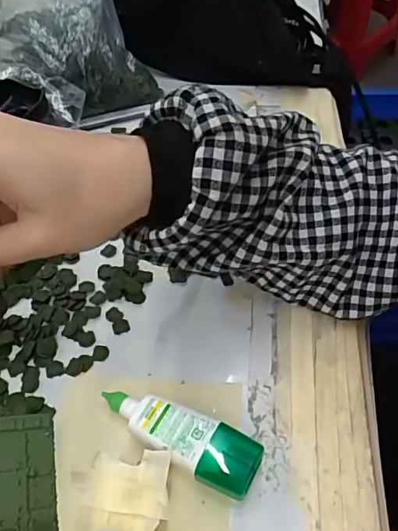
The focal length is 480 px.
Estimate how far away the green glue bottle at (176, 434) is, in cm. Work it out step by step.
Edge pixels: (103, 392), (253, 478)
Physical size ≈ 9.9 cm
Size in pixels = √((253 - 103)² + (478 - 392)²) = 173 px
Distance from the camera = focal length × physical size / size in pixels = 480 × 9.9 / 173 = 27.5 cm
